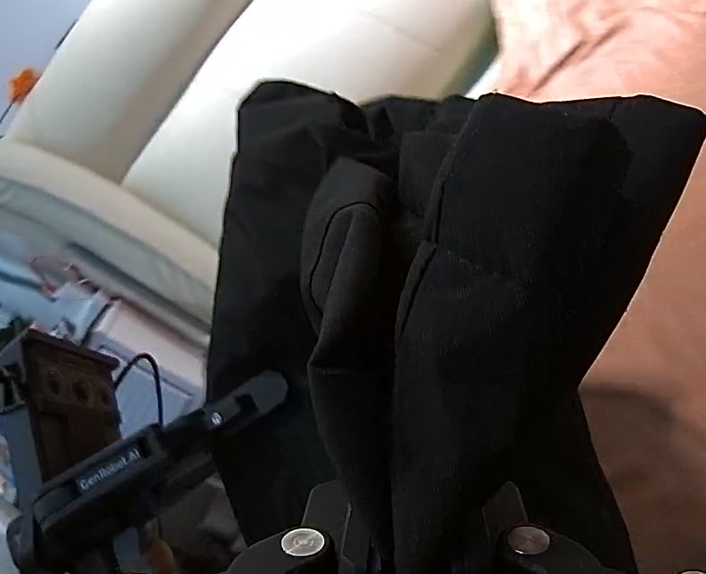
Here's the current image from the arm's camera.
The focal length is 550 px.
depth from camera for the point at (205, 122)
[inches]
Around 35.1 inches
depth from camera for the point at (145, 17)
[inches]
Around 33.7 inches
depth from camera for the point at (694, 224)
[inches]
Around 13.2 inches
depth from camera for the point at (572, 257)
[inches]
Around 3.4 inches
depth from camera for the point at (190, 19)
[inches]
Around 34.5 inches
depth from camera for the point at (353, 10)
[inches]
Around 35.5 inches
